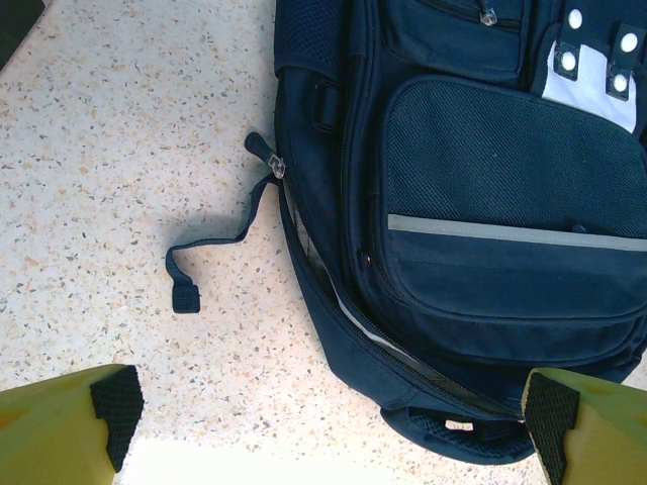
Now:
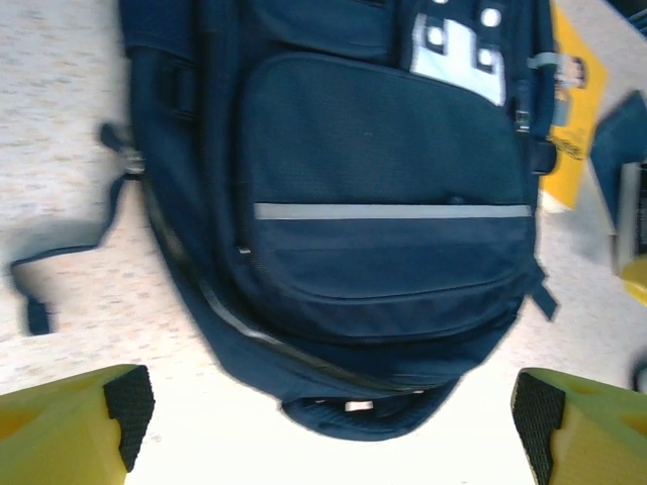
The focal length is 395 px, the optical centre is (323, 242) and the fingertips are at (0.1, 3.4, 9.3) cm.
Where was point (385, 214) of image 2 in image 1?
[507, 236]
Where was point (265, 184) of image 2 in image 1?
[394, 197]
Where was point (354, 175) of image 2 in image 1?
[479, 195]
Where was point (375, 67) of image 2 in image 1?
[506, 91]
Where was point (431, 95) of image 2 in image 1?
[560, 120]
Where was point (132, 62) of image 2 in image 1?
[281, 80]
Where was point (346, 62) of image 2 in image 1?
[478, 85]
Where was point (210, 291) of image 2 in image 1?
[336, 292]
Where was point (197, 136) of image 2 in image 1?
[335, 149]
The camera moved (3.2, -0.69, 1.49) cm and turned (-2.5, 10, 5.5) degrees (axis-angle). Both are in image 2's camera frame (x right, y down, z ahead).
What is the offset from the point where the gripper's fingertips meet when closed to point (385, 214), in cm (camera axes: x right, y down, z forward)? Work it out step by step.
Match in image 1: (507, 236)
Lens distortion: small
Corrected for the turn = (507, 236) rotated by (2.5, -10, -5.5) degrees = (427, 206)
Disparity in x = 427 - 385 = 42 px
Pixels from centre = 427 - 323 = 104 px
Depth = (focal length * move right - pixels from centre * move ahead) / disparity = (395 * 3.2 - 104 * 1.49) / 42 = (1264 - 154.96) / 42 = 1109.04 / 42 = 26.4 cm
Right of the camera = (x - centre x) * depth / focal length = (385 - 323) * 26.4 / 395 = 4.1 cm
Down from the camera = (y - centre y) * depth / focal length = (214 - 242) * 26.4 / 395 = -1.9 cm
Offset = (right, down, depth) - fingertips = (4.1, -1.9, 26.4) - (0.1, 3.4, 9.3) = (4.0, -5.3, 17.1) cm
Would the fingertips close on that exact spot? no
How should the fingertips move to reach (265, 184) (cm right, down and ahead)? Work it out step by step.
Match in image 1: (394, 197)
Lens distortion: small
Corrected for the turn = (394, 197) rotated by (2.5, -10, -5.5) degrees = (319, 177)
Disparity in x = 319 - 265 = 54 px
Pixels from centre = 319 - 323 = -4 px
Depth = (focal length * move right - pixels from centre * move ahead) / disparity = (395 * 3.2 - (-4) * 1.49) / 54 = (1264 - (-5.96)) / 54 = 1269.96 / 54 = 23.5 cm
Right of the camera = (x - centre x) * depth / focal length = (265 - 323) * 23.5 / 395 = -3.5 cm
Down from the camera = (y - centre y) * depth / focal length = (184 - 242) * 23.5 / 395 = -3.5 cm
Offset = (right, down, depth) - fingertips = (-3.5, -3.5, 23.5) - (0.1, 3.4, 9.3) = (-3.6, -6.9, 14.2) cm
Would the fingertips close on that exact spot? no
